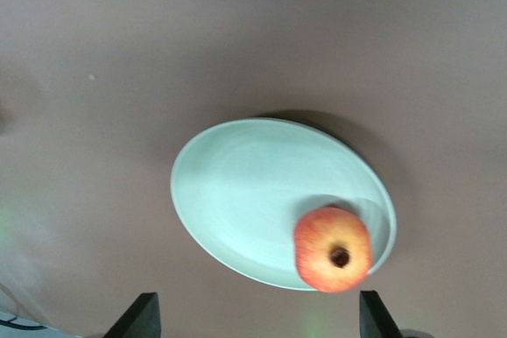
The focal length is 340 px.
Gripper needs to face the green plate at x=254, y=190. What's the shift across and up/down?
Options: left 1.6 centimeters / up 2.1 centimeters | left 1.6 centimeters / down 2.1 centimeters
left 1.6 centimeters / up 2.1 centimeters
how far forward must the claw go to be level with the fruit at x=332, y=250
Options: 18.4 centimeters | 42.7 centimeters | 28.0 centimeters | 12.0 centimeters
12.0 centimeters
How far to go forward till I'm level with the green plate at x=254, y=190?
Options: 11.0 centimeters | 33.4 centimeters | 19.2 centimeters
19.2 centimeters
If you want to line up with the fruit at x=332, y=250, is it a left or a right move?
Options: left | right
right
